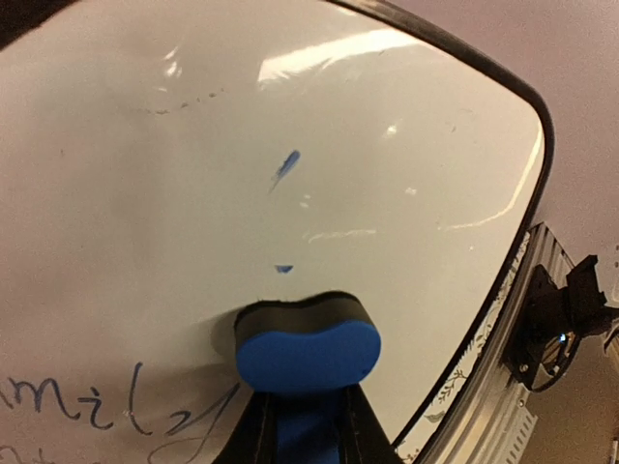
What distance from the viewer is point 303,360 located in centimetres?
7.9

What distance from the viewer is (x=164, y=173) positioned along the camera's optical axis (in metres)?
0.074

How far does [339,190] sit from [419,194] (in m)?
0.023

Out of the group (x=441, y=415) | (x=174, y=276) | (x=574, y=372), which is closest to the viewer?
(x=174, y=276)

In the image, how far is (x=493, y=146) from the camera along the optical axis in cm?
8.7

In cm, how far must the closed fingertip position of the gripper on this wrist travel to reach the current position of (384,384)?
3.7

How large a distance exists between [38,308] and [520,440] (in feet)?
1.556

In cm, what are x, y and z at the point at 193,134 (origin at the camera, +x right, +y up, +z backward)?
(-2.6, 2.2, -7.2)

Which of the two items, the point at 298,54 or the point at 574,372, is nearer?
the point at 298,54

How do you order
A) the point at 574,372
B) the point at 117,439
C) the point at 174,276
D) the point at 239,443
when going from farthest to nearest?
the point at 574,372
the point at 117,439
the point at 174,276
the point at 239,443

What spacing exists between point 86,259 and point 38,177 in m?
0.026

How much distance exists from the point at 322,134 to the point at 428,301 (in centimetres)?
6.5

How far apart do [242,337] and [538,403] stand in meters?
0.459

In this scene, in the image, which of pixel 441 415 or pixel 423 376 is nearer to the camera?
pixel 423 376

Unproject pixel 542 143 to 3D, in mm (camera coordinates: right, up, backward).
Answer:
(80, 29, -90)

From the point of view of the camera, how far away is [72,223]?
7.3cm

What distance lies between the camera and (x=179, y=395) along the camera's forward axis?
0.325ft

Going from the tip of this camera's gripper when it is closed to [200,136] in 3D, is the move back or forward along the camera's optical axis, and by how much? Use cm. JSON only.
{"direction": "back", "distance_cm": 2.1}

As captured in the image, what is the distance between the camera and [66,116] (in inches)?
2.50

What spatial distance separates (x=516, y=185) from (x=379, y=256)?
54mm

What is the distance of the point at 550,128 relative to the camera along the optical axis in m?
0.089

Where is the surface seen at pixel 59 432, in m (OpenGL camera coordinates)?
(-0.109, -0.090, -0.097)

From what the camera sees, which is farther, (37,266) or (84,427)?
(84,427)

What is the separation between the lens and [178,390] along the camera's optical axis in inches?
3.86

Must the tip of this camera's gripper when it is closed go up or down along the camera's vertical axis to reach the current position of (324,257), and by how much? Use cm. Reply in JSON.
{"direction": "up", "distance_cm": 4.4}

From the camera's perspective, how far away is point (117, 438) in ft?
0.339

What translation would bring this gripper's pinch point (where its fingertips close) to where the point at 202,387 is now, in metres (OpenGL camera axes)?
(-0.036, -0.002, -0.005)
